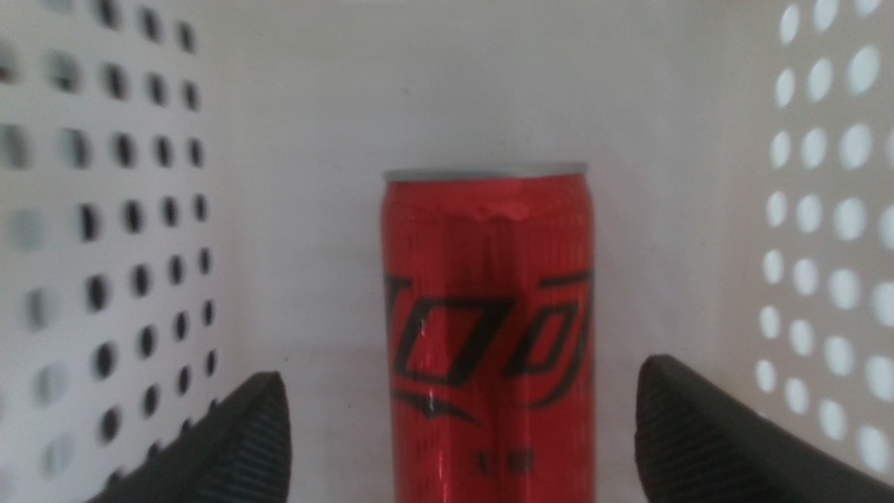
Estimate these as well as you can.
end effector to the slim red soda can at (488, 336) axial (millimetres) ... 31
